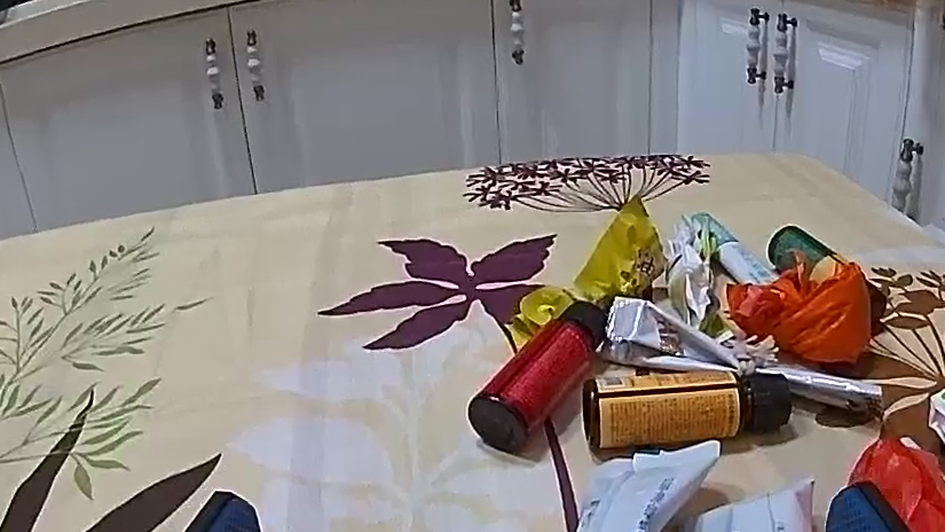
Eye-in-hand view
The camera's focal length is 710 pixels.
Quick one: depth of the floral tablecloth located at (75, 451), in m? ~0.232 m
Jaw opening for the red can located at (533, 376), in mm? ~26 mm
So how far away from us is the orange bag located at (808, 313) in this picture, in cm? ~26.1 cm
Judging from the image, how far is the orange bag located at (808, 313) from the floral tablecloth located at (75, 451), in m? ~0.297 m
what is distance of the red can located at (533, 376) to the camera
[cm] ~23.9 cm
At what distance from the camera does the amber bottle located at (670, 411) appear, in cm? ~22.6 cm
